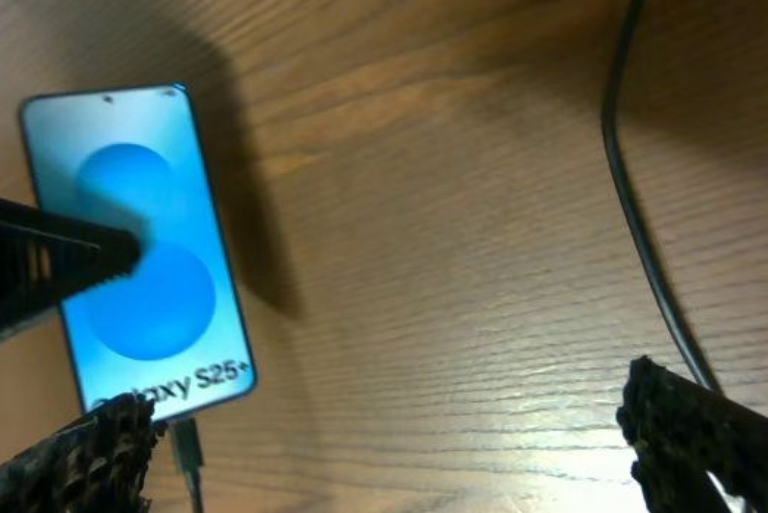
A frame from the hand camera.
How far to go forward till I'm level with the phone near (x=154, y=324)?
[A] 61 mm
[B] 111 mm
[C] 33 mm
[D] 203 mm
[B] 111 mm
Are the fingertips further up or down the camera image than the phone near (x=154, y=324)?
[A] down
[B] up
[A] down
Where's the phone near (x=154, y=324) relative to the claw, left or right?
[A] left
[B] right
[A] left
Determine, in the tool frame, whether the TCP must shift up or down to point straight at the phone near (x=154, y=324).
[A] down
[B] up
[A] down
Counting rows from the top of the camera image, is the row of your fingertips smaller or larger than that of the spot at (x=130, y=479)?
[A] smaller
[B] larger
[A] smaller
